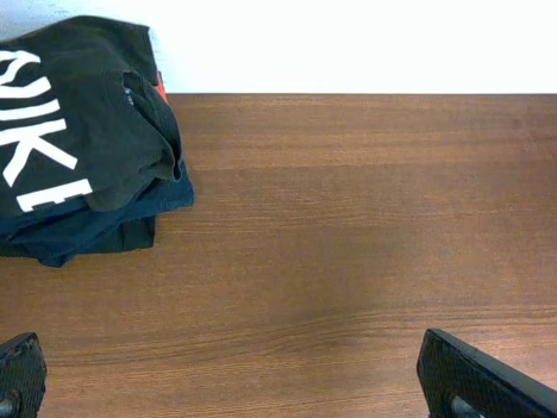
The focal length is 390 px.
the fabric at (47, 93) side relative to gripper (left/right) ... left
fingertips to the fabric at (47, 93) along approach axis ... 383 millimeters
